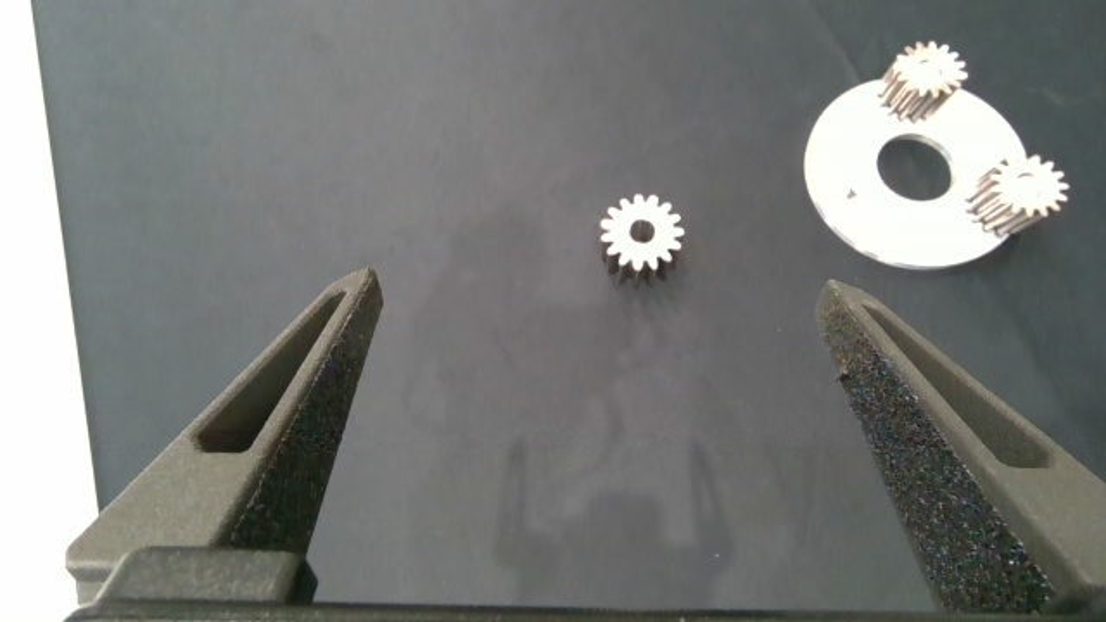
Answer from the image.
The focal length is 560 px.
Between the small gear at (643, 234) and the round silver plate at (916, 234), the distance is eighteen centimetres.
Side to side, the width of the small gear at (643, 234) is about five centimetres.
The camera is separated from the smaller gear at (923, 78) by thirty-six centimetres.
